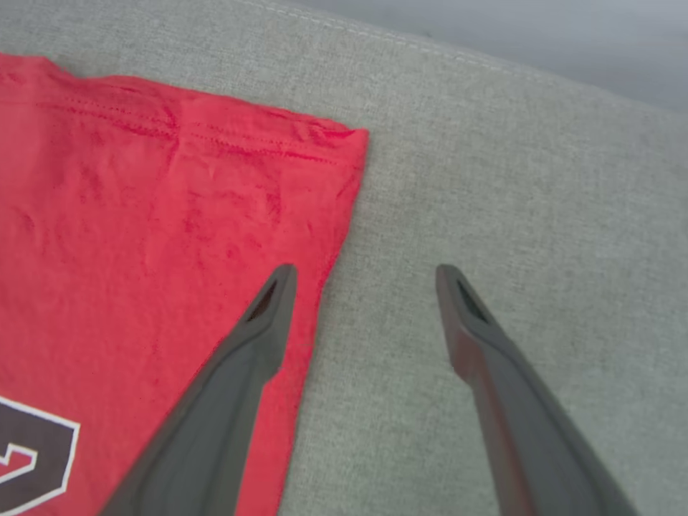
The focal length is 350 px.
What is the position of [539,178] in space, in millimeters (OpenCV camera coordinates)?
(98, -40, 169)

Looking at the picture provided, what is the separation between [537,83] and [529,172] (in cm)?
5.0

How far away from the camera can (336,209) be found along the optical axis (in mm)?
163

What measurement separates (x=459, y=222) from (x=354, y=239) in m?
0.051

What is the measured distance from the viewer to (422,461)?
15.8cm

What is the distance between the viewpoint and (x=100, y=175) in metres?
0.161

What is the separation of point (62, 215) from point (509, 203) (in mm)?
207

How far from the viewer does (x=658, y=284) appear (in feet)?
0.554

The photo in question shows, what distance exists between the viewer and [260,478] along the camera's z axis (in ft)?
0.508

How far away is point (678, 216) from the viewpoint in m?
0.173

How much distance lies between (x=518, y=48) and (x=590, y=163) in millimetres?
197

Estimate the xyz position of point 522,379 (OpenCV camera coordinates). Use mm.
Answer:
(36, 25, 68)

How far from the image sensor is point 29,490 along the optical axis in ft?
0.496

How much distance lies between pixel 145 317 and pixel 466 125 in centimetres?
17.5

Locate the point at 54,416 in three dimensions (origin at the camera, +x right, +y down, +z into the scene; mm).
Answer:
(-126, 69, 153)

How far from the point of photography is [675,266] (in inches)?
6.71

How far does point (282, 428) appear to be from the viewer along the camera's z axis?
0.510ft

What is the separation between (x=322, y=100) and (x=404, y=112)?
4.0 cm
